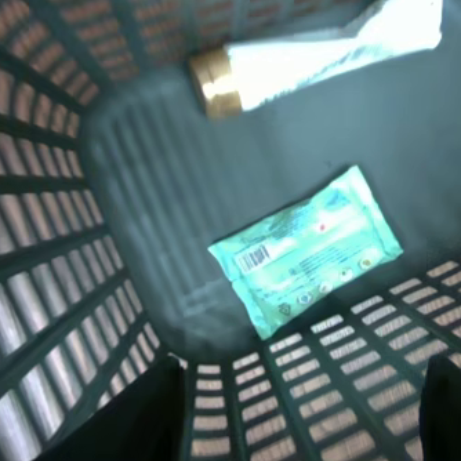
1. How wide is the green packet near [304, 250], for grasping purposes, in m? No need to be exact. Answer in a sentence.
The green packet near [304, 250] is approximately 0.08 m in width.
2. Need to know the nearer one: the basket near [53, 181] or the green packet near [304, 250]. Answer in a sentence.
Between the basket near [53, 181] and the green packet near [304, 250], the one closer to the camera is the basket.
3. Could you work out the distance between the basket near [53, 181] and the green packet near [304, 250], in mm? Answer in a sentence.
Between the basket near [53, 181] and the green packet near [304, 250], the distance is 186 mm.
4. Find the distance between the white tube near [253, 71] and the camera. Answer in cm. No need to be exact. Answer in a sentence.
The white tube near [253, 71] lies at roughly 31 cm from the camera.
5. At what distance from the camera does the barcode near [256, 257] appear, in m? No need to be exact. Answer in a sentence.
The barcode near [256, 257] sits 0.36 m from the camera.
